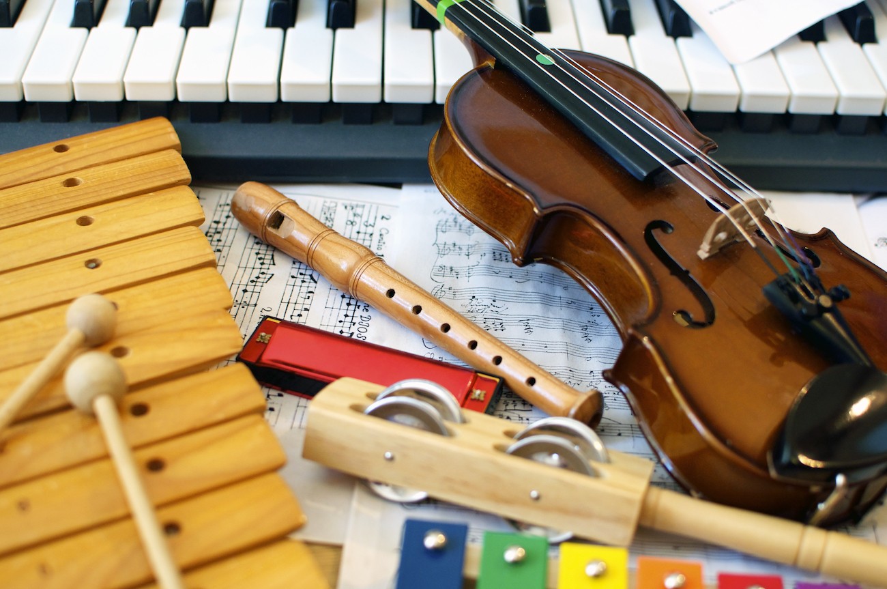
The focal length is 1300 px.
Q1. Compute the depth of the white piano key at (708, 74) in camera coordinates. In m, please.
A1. 0.579 metres

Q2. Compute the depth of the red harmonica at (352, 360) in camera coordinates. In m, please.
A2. 0.507 metres

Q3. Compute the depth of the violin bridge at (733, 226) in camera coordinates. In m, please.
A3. 0.489 metres

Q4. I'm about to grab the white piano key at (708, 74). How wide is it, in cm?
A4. 1.9 centimetres

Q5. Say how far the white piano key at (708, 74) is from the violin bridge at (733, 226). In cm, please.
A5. 11.6 centimetres

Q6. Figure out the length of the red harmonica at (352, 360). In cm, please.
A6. 10.2 centimetres

